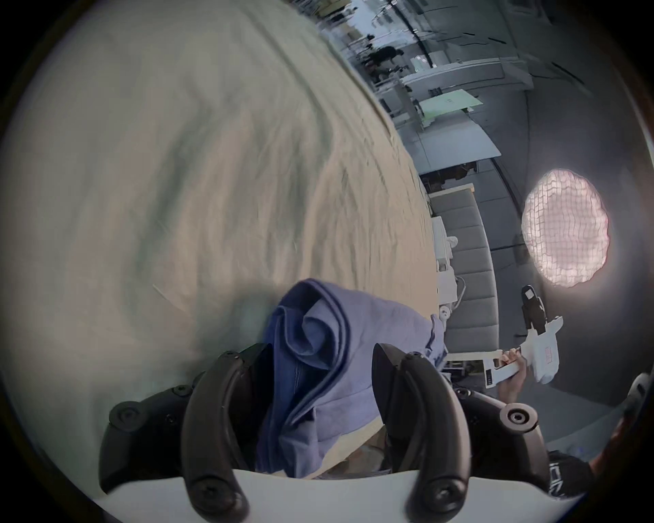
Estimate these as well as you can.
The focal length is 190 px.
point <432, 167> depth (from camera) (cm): 254.4
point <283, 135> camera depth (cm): 14.5
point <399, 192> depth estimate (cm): 47.0
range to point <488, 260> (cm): 91.1
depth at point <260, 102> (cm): 12.7
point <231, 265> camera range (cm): 9.6
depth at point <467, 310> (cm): 90.6
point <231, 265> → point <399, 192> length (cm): 48.3
